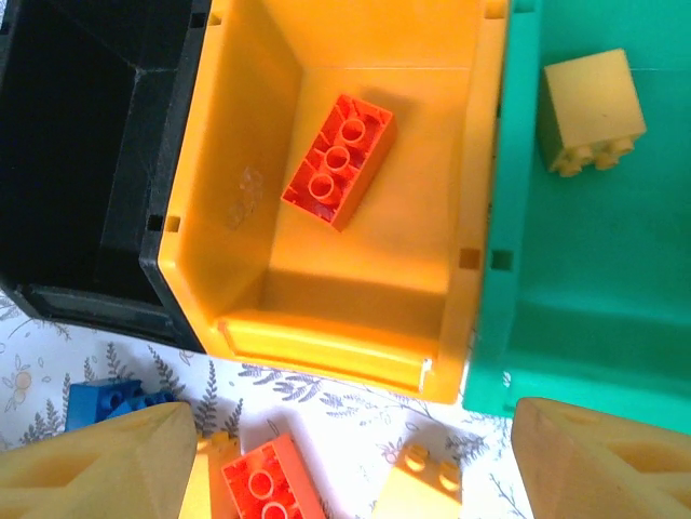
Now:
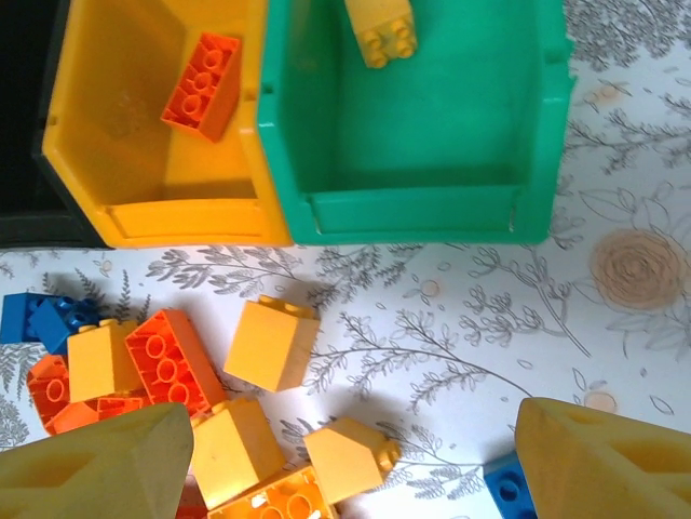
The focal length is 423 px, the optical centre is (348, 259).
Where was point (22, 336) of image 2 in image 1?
hidden
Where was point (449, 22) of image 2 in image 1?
[663, 131]
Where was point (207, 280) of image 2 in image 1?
[318, 397]
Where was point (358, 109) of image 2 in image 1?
[532, 224]
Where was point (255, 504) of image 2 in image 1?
out of view
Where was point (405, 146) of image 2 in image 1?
[591, 284]
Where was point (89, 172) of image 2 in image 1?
[205, 282]
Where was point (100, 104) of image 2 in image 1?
[223, 192]
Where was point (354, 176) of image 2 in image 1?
[522, 311]
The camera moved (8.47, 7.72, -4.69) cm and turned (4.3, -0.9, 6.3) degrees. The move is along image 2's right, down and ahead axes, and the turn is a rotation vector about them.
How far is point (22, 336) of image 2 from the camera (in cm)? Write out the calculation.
Match in image 1: hidden, so can't triangulate
Estimated depth ≈ 25.9 cm
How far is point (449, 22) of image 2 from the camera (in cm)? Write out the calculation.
Match in image 1: (663, 131)
Lens distortion: small
Corrected for the turn = (663, 131) rotated by (-4.3, 0.9, -6.3) degrees = (652, 130)
Parallax in x = 652 - 449 = 203 px
Pixels from centre = 652 - 348 = 304 px
Depth = (focal length * move right - pixels from centre * move ahead) / parallax = (423 * 8.47 - 304 * (-4.69)) / 203 = (3582.81 - (-1425.76)) / 203 = 5008.57 / 203 = 24.7 cm
